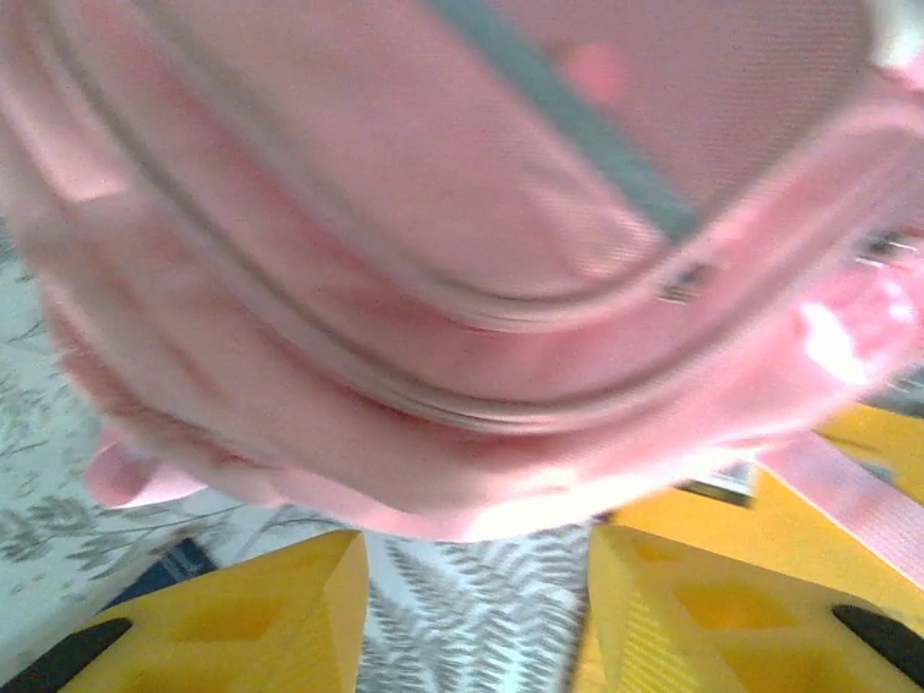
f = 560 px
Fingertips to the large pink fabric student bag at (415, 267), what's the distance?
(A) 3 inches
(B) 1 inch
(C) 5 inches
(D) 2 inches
A
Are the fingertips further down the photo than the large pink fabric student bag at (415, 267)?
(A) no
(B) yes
B
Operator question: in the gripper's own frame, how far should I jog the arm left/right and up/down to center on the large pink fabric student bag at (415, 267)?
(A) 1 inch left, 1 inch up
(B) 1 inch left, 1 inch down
A
